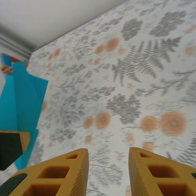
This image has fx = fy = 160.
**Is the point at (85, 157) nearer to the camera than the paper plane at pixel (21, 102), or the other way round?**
the point at (85, 157)

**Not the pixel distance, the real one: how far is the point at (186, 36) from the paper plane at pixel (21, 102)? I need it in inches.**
12.7 in

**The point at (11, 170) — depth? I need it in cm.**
53.2 cm

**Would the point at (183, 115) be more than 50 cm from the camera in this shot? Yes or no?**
no

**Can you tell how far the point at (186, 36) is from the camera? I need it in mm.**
281 mm

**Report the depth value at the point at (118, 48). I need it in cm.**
38.8 cm

